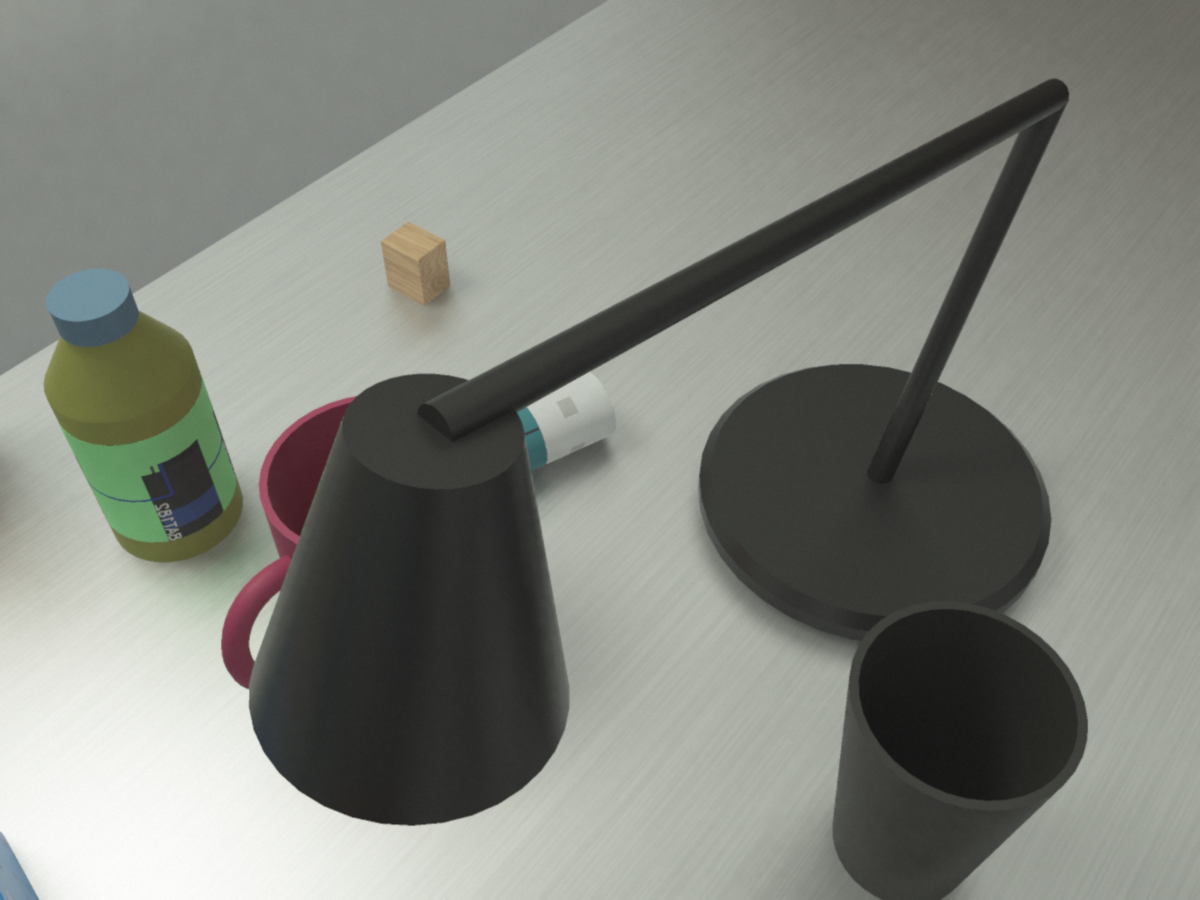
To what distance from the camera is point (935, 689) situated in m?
0.416

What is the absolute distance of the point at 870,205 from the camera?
355mm

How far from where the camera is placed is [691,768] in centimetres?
46.2

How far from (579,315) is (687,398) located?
8.2 centimetres

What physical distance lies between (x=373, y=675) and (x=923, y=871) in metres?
0.222

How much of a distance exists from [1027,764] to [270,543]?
1.076 feet

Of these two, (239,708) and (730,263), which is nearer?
(730,263)

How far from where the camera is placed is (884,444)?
0.526 meters

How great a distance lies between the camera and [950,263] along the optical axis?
26.17 inches

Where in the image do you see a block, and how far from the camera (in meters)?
(416, 263), 0.616 meters

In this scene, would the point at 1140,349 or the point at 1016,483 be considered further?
the point at 1140,349

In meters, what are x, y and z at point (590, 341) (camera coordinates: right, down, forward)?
(-0.002, -0.026, 0.283)

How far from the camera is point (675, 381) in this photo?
602 millimetres

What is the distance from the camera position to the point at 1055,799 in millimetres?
454

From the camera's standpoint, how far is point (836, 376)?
57.9 centimetres

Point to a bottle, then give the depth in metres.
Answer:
(139,421), 0.461 metres

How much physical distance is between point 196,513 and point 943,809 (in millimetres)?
329

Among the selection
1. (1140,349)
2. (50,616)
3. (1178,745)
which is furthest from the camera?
(1140,349)

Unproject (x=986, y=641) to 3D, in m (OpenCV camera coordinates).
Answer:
(0.128, 0.064, 0.393)
